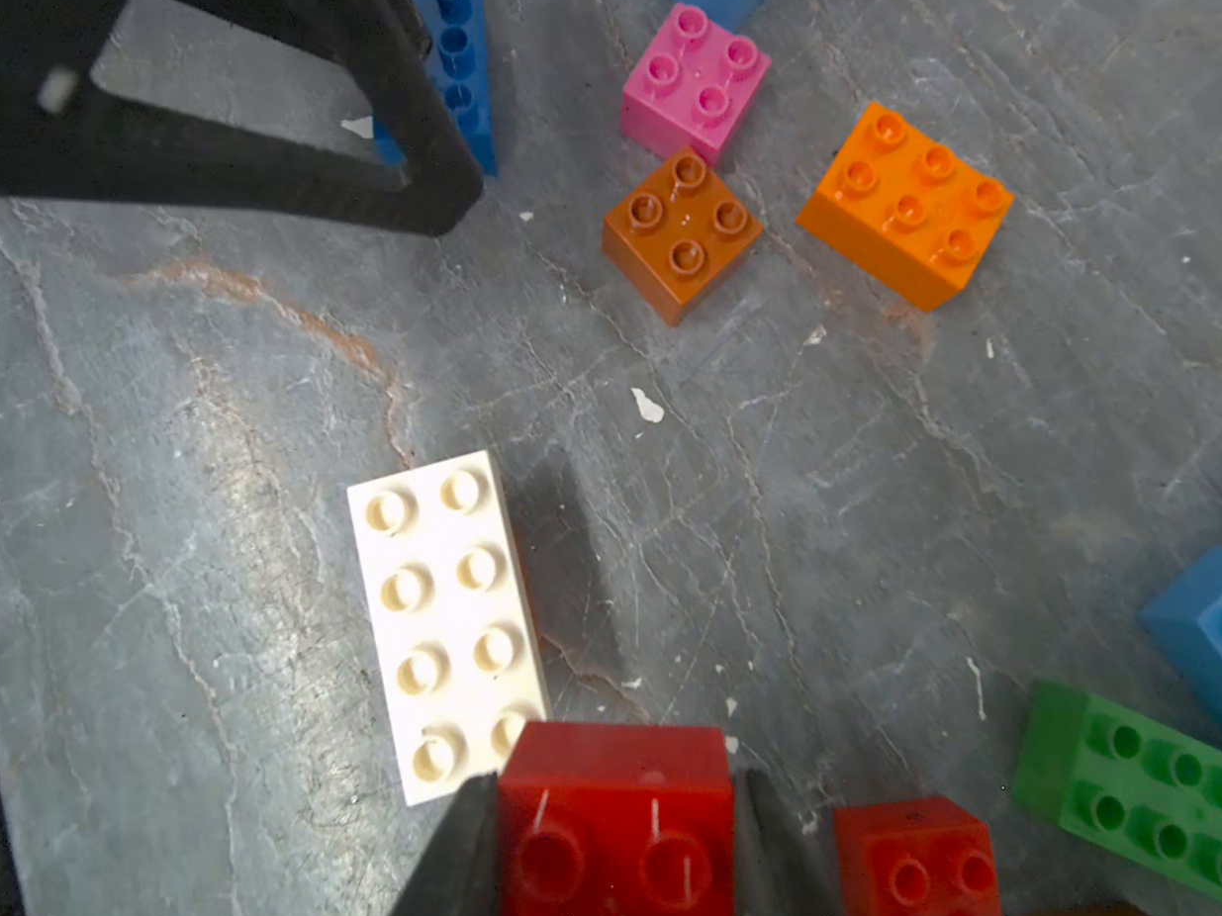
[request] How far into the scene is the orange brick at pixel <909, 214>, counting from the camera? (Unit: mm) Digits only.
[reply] 184
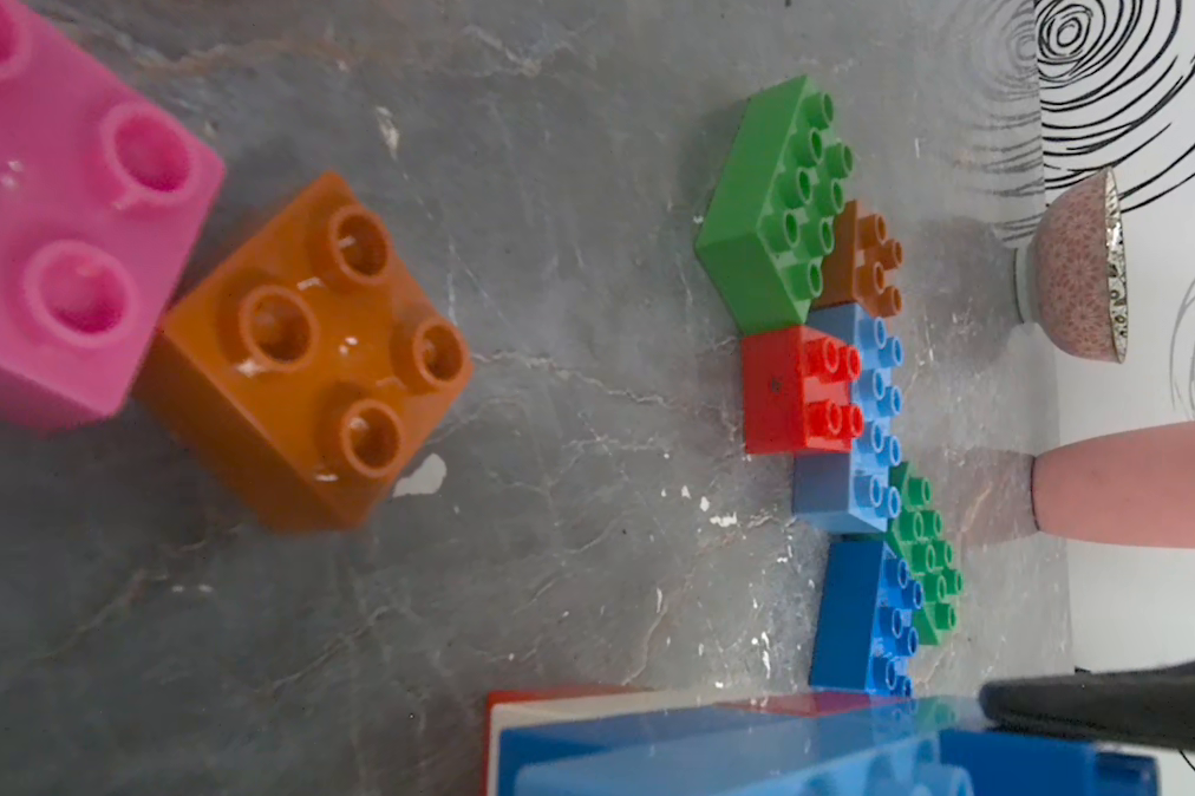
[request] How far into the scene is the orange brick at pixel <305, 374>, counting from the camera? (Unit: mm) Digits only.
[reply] 97
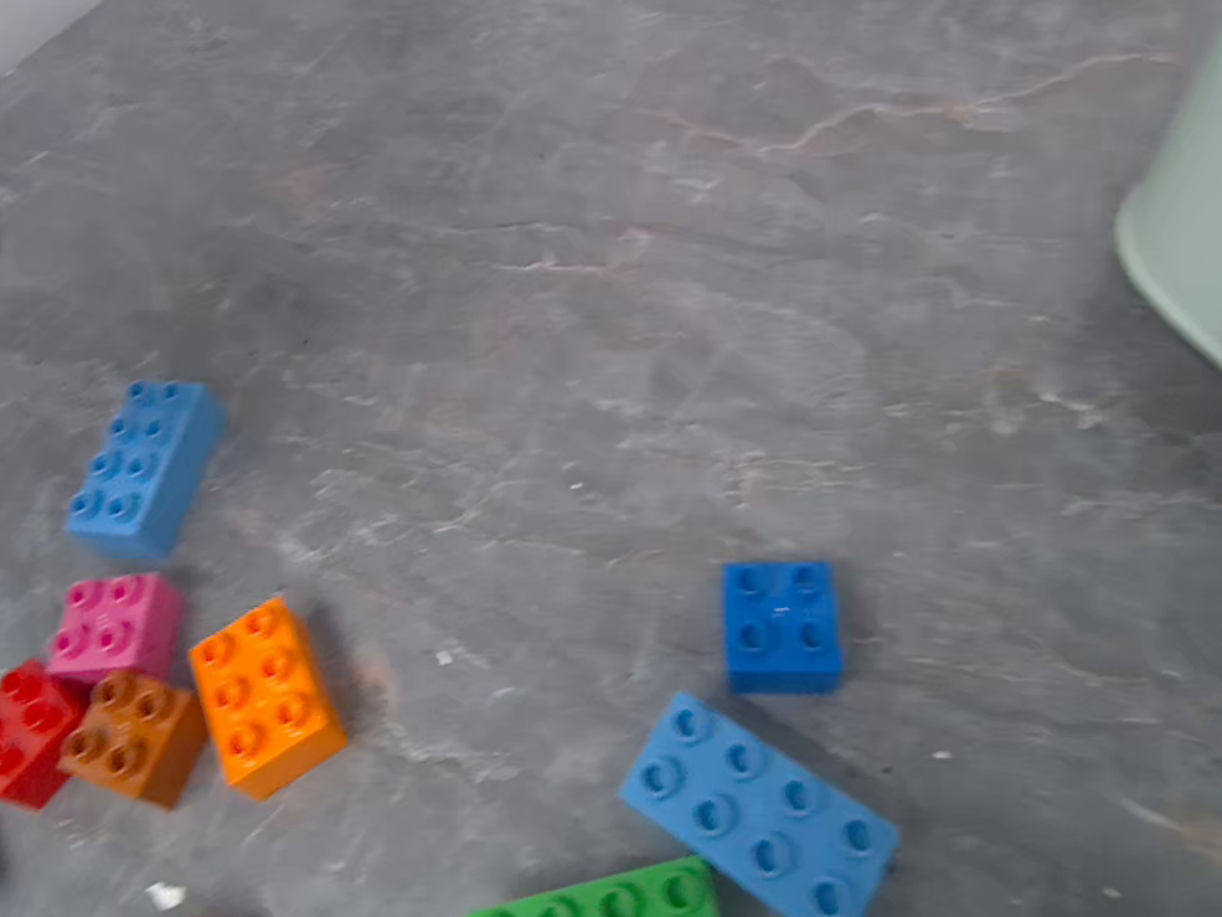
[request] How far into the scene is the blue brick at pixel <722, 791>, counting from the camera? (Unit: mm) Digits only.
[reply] 217
